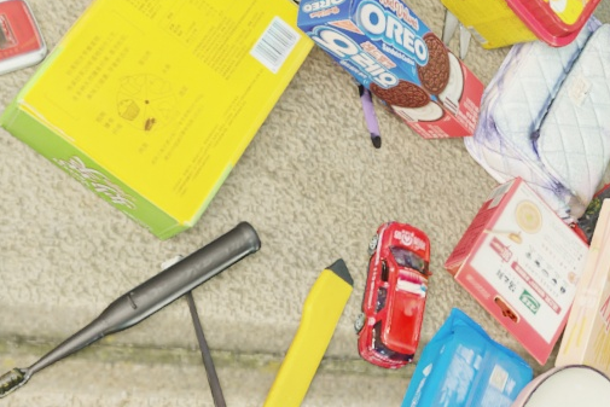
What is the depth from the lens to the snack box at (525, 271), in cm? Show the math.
Edge pixels: (474, 217), (569, 310)
True span across the line of sight ≈ 11.8 cm
Span in pixels = √((569 - 474)² + (310 - 217)²) = 133 px
Focal length ≈ 1110 px
Depth = focal length × true span / span in pixels = 1110 × 11.8 / 133 = 98.5 cm
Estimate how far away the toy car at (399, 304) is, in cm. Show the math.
Edge pixels: (406, 223), (385, 368)
True span across the line of sight ≈ 12.1 cm
Span in pixels = √((406 - 385)² + (368 - 223)²) = 147 px
Depth = focal length × true span / span in pixels = 1110 × 12.1 / 147 = 91.4 cm
